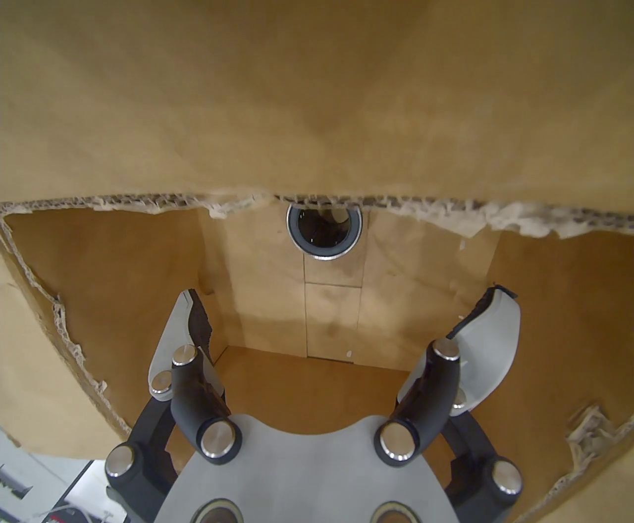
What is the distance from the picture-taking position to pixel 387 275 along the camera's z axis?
23.4cm

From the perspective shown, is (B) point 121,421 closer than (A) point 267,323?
Yes

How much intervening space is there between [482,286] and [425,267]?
0.184ft

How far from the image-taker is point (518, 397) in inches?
6.18

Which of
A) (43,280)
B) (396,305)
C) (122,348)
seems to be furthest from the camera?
(396,305)

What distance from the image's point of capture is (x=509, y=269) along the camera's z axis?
184 mm

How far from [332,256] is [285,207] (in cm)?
8.4

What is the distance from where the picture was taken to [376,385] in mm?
276

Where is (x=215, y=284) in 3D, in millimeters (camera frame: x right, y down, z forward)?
(-113, 31, 280)

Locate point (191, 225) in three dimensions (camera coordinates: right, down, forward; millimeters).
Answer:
(-122, -32, 241)

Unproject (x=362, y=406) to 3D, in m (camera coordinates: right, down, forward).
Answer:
(0.052, 0.157, 0.255)

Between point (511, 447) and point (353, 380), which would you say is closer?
point (511, 447)

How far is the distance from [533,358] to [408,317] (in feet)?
0.363

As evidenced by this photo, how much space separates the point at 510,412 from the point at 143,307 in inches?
11.22

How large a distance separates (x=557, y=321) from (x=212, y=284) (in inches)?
11.69

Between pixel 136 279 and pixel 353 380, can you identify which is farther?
pixel 353 380

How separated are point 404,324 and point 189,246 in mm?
234

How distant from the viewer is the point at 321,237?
0.571ft

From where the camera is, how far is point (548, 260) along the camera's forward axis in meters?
0.146

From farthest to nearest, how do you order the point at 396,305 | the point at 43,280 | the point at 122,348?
the point at 396,305 → the point at 122,348 → the point at 43,280

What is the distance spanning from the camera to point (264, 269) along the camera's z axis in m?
0.262

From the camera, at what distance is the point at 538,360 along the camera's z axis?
0.145m

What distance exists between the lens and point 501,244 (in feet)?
0.649
